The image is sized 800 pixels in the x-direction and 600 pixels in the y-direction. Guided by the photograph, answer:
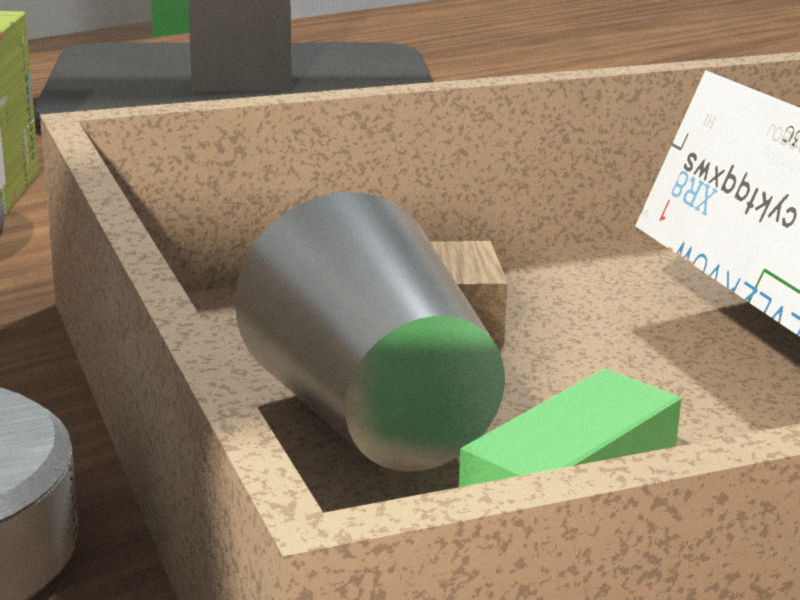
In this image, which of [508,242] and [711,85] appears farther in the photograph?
[508,242]

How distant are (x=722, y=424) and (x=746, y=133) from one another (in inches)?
3.96

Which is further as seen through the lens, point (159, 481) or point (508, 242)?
point (508, 242)

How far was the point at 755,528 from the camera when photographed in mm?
306

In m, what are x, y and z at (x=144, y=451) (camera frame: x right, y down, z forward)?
(-0.071, 0.042, 0.397)

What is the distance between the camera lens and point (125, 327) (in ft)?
1.31

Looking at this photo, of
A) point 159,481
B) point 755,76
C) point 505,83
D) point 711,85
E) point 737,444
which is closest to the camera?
point 737,444

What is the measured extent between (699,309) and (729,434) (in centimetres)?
9.9

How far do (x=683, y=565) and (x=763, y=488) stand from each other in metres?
0.02

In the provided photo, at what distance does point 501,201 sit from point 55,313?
0.18 meters

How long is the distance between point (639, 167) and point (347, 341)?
24.9 centimetres

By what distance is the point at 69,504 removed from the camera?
15.05 inches

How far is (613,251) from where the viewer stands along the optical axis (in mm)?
604

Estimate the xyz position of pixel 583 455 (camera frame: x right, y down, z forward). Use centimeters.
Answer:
(4.7, 4.0, 36.8)

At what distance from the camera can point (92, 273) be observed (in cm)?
44.6

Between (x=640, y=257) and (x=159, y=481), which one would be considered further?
(x=640, y=257)

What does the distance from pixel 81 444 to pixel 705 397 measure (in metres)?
0.21

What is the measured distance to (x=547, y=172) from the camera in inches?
23.37

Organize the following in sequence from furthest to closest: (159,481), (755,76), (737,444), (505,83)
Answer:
(755,76)
(505,83)
(159,481)
(737,444)

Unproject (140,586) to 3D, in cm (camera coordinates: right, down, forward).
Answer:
(-6.9, 7.6, 38.2)

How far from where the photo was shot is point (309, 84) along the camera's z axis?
810 millimetres

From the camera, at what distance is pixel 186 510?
34.9cm

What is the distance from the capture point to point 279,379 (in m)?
0.45
